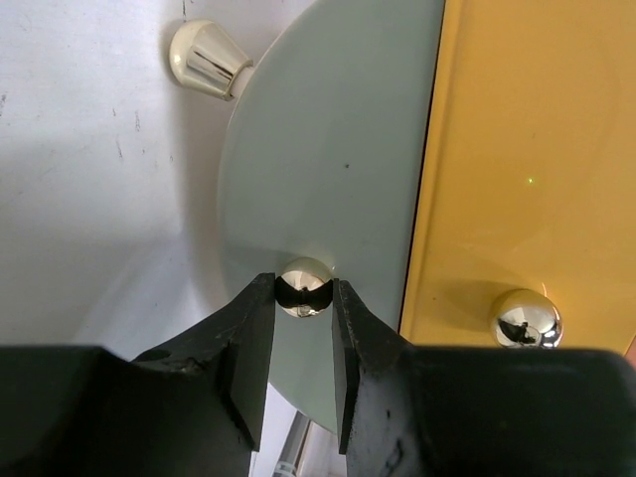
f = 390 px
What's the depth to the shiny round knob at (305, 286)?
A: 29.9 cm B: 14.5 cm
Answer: B
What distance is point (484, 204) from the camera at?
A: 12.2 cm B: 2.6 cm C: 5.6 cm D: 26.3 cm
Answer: A
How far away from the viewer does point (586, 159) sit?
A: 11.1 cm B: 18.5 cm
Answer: A
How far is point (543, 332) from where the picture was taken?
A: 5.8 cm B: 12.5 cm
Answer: B
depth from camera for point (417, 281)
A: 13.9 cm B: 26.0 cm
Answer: A
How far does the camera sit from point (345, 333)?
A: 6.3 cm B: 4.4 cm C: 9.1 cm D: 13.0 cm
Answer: C
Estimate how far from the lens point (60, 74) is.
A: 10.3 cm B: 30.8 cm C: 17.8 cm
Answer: A
